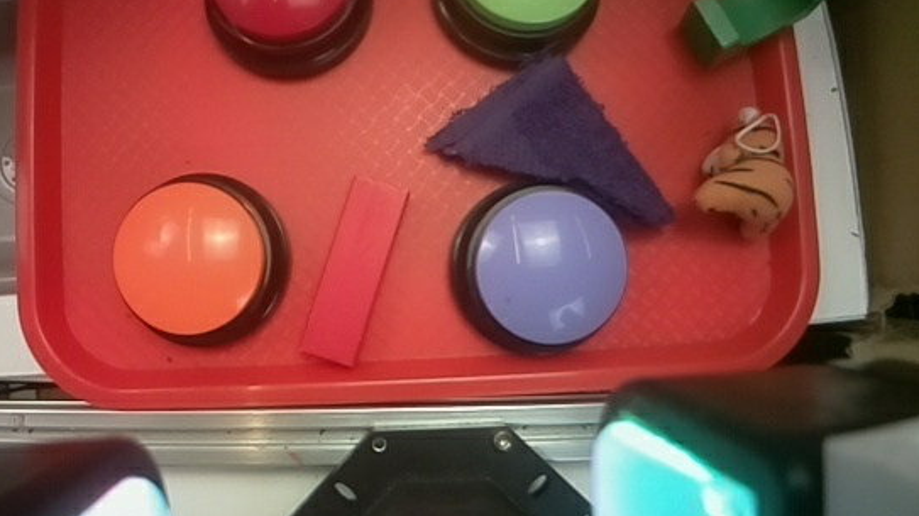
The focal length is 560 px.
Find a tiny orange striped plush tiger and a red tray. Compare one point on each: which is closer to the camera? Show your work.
Tiny orange striped plush tiger: at (748, 186), depth ≈ 25.1 cm
Red tray: at (136, 102), depth ≈ 29.2 cm
Depths: 25.1 < 29.2
Answer: tiny orange striped plush tiger
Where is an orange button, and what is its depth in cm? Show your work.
Pixel: (188, 256)
Edges: (134, 312), (243, 203)
Apparent size = √((243 − 134)² + (312 − 203)²) = 154 px
Actual size ≈ 7.3 cm
Distance = focal length × actual size ÷ apparent size = 560 × 7.3 ÷ 154 = 26.5 cm
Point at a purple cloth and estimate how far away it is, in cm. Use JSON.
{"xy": [539, 127], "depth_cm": 27.7}
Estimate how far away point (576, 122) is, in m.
0.277
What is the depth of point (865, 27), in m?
0.290
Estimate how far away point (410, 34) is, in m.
0.293
